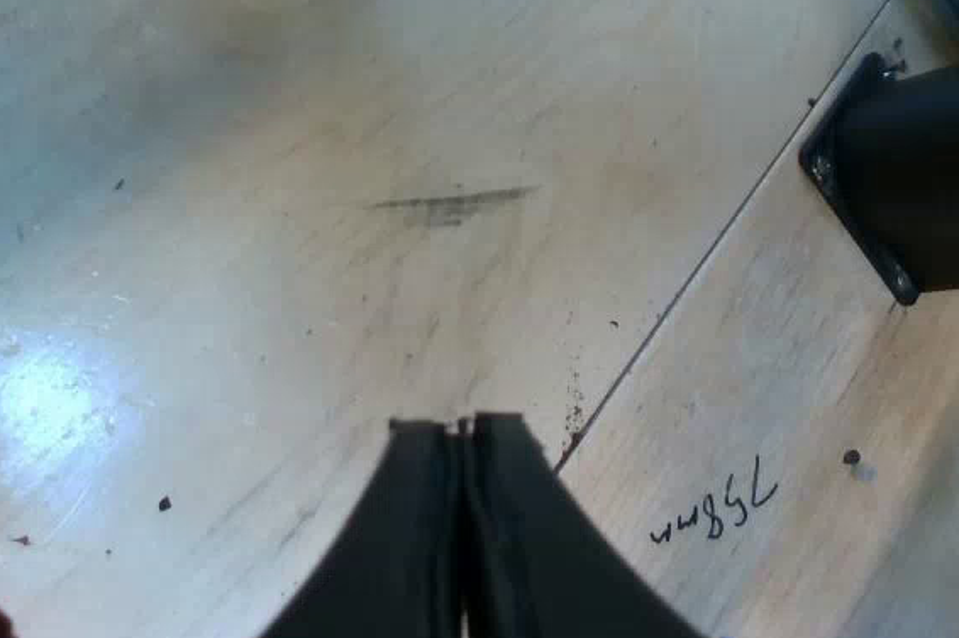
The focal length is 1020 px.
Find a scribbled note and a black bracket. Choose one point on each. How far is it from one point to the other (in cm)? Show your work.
Scribbled note: pixel (715, 508), depth ~ 40.5 cm
Black bracket: pixel (892, 170), depth ~ 43.0 cm
Offset across the image ~ 15.7 cm
Depth offset = 43.0 - 40.5 = 2.5 cm
Distance = sqrt(offset across the image**2 + depth offset**2) = sqrt(15.7**2 + 2.5**2) = 15.9 cm
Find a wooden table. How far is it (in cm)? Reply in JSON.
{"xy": [299, 92], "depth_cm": 33.5}
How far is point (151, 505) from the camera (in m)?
0.296
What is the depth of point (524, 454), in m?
0.104
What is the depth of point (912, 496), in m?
0.465
